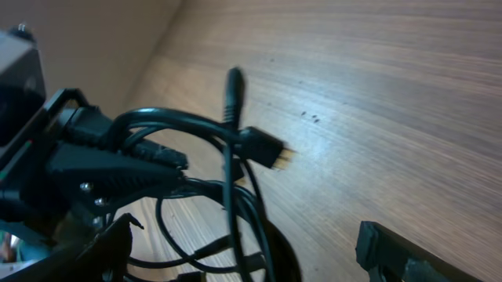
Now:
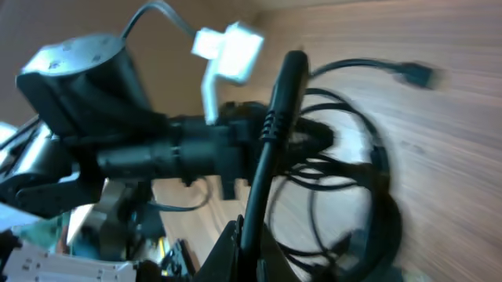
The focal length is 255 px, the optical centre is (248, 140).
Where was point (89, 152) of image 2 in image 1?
moved
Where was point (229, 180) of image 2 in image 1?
moved
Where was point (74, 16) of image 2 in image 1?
out of view
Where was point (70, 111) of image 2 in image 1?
moved
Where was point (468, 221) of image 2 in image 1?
[347, 185]
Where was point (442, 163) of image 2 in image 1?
[332, 131]
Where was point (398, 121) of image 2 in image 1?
[299, 93]
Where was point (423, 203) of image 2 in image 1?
[314, 172]
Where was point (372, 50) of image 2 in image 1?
[284, 22]
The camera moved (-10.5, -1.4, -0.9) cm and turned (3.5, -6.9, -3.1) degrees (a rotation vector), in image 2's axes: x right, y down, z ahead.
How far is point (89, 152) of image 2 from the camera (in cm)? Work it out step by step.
In image 1: it moved, so can't triangulate
Depth ≈ 21.1 cm
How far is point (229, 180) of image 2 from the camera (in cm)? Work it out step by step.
In image 1: it moved, so can't triangulate
Depth ≈ 19.4 cm
